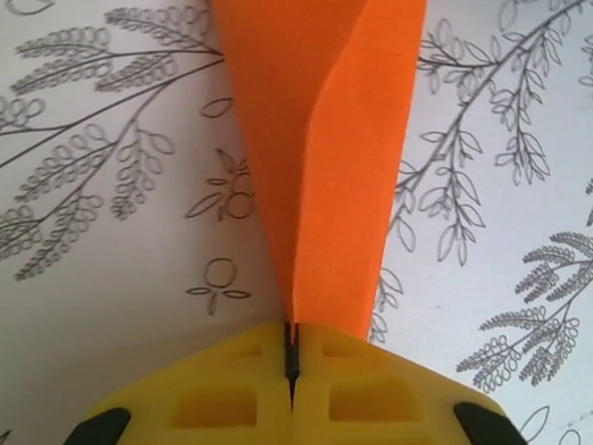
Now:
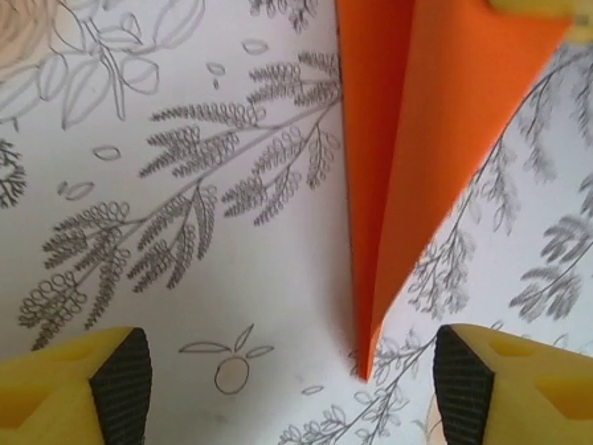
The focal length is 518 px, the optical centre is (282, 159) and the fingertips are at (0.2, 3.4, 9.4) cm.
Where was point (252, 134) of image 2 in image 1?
[18, 140]
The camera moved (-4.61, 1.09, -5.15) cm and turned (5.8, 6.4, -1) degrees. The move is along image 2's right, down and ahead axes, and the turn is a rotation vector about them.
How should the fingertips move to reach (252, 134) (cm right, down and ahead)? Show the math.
In image 1: (18, 140)
Lens distortion: small
Without the rotation = (18, 140) rotated by (-5.8, -6.4, 1) degrees = (-60, 188)
Parallax in x = -60 - 252 = -312 px
Pixels from centre = -60 - 282 = -342 px
Depth = (focal length * move right - pixels from centre * move ahead) / parallax = (518 * (-4.61) - (-342) * (-5.15)) / (-312) = (-2387.98 - 1761.3) / (-312) = -4149.28 / (-312) = 13.3 cm
Right of the camera = (x - centre x) * depth / focal length = (252 - 282) * 13.3 / 518 = -0.8 cm
Down from the camera = (y - centre y) * depth / focal length = (134 - 159) * 13.3 / 518 = -0.6 cm
From the fingertips = (right, down, depth) - fingertips = (-0.8, -0.6, 13.3) - (0.2, 3.4, 9.4) = (-1.0, -4.0, 3.9) cm
Is that point where the fingertips would close? no
